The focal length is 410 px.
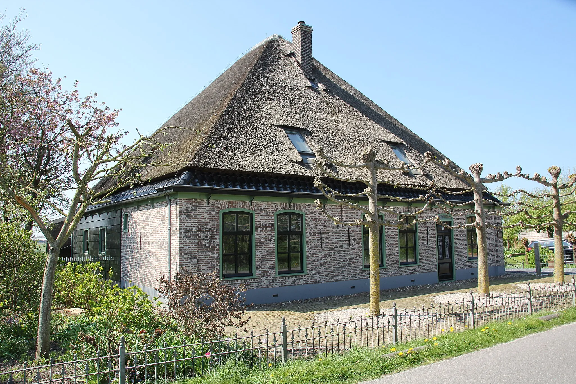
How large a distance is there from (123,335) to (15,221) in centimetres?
388

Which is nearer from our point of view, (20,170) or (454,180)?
(20,170)

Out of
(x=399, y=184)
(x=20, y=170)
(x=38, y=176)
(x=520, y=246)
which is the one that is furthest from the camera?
(x=520, y=246)

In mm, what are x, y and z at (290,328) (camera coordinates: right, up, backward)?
(47, -2697, -8016)

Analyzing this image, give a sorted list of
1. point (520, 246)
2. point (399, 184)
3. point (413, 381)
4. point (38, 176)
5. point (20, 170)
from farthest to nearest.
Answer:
point (520, 246), point (38, 176), point (399, 184), point (20, 170), point (413, 381)

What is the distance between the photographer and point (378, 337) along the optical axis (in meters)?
6.74

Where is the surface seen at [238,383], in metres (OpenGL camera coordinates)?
(-0.58, -2.27, -4.80)

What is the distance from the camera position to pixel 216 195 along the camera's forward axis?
10516 millimetres

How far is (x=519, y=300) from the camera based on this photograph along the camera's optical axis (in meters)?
8.46

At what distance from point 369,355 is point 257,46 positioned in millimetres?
15216

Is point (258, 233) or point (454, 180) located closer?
point (258, 233)

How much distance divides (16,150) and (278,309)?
13.8 metres

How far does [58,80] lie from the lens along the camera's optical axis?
657 inches

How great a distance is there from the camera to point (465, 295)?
12.1 metres

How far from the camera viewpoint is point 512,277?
17.5 meters

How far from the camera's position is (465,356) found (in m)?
6.11

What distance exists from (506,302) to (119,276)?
11.1 meters

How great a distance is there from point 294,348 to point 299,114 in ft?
29.1

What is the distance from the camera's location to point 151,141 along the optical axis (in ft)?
25.3

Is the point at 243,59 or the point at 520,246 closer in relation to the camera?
the point at 243,59

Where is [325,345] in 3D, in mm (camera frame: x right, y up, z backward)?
(572, -2331, -6176)

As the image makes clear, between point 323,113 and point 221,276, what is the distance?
7197 mm

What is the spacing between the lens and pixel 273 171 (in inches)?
441
